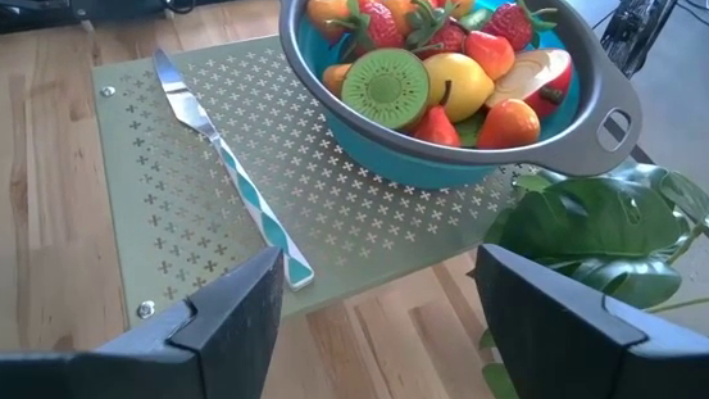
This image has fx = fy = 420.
(1) Say whether point (607, 291) is located less than 8.6 centimetres from the camera that shot this. Yes or no?
Solution: No
(2) Can you tell me which is farther away, point (345, 112) or point (139, 13)?
Solution: Point (139, 13)
(3) what's the real distance point (607, 291) to point (278, 389)
Solution: 26.2 centimetres
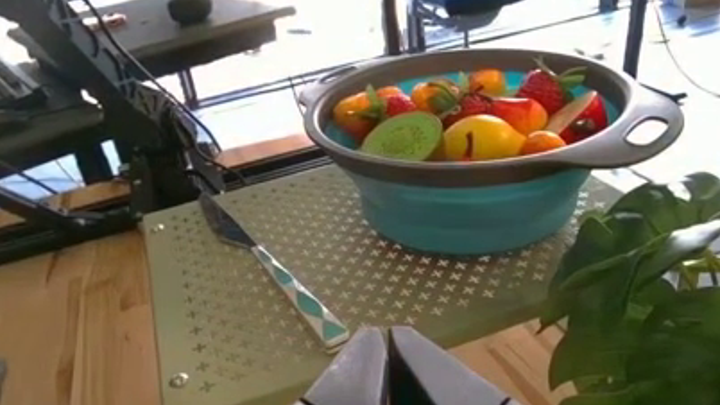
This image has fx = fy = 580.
(4) Say whether point (25, 17) is located less than 110 centimetres from the camera that shot this. Yes or no?
Solution: Yes
(5) Can you tell me which is farther away, point (246, 108) or point (380, 146)?
Solution: Point (246, 108)
(6) what's the real distance point (246, 108) to point (25, 17)
Solution: 312.2 centimetres
